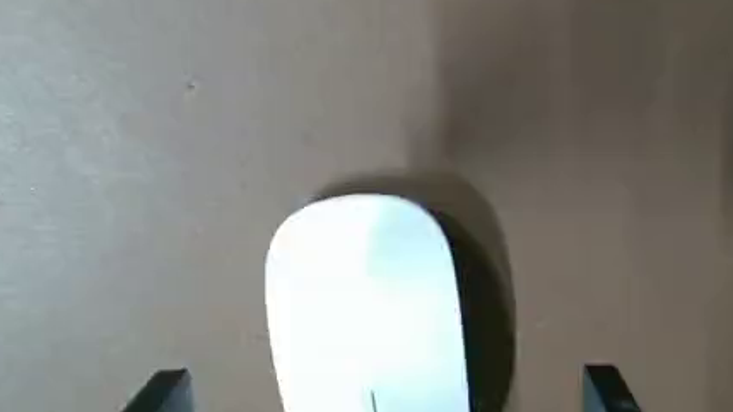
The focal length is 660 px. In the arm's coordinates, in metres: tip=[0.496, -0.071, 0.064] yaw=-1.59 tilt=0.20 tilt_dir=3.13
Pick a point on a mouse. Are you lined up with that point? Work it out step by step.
Mouse: pixel (361, 272)
Where the gripper would land: (400, 277)
Offset right in the image ~ -0.011 m
Offset up in the image ~ 0.002 m
Image right, in the arm's axes = (cos(yaw), sin(yaw)) = (cos(-1.59), sin(-1.59)) = (-0.019, -1.000)
Image up, in the arm's axes = (-sin(yaw), cos(yaw)) = (1.000, -0.019)
Move = offset right * image right + offset up * image up = -0.011 * (-0.019, -1.000) + 0.002 * (1.000, -0.019) = (0.002, 0.011) m
Goal = tip + move = (0.496, -0.071) + (0.002, 0.011) = (0.498, -0.060) m
Distance to move = sqrt(0.002**2 + 0.011**2) = 0.011 m
Lined up (within 0.02 m)? 0.011 < 0.02, so yes
